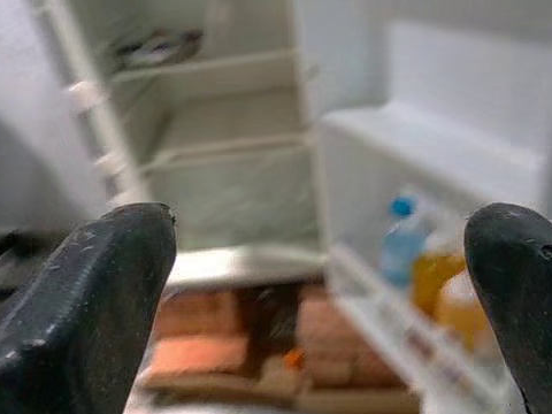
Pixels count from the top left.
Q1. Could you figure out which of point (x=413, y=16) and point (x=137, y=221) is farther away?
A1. point (x=413, y=16)

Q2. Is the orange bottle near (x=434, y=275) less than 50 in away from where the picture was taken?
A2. yes

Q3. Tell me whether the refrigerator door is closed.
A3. No, it's open.

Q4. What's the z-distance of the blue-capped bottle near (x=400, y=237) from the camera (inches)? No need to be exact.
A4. ~24 in

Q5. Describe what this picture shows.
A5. A blurry view between two black gripper fingers shows an open, mostly empty refrigerator with a few bottles in its door and reddish bricks below it.

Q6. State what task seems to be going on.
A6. Possibly reaching into an open refrigerator

